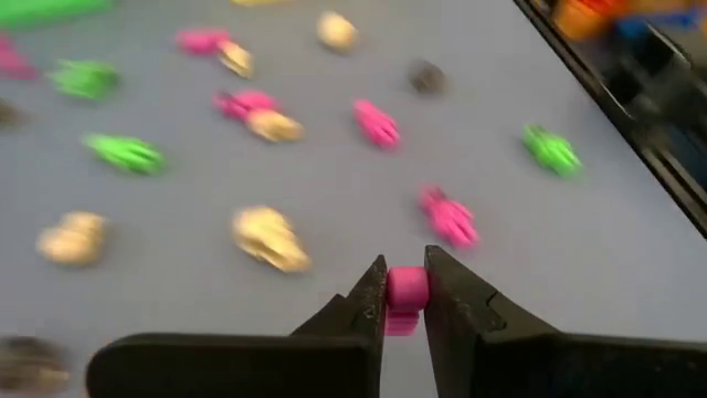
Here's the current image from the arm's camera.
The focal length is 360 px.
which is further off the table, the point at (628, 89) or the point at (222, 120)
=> It's the point at (628, 89).
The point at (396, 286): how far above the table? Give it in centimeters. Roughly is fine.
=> Its height is 7cm.
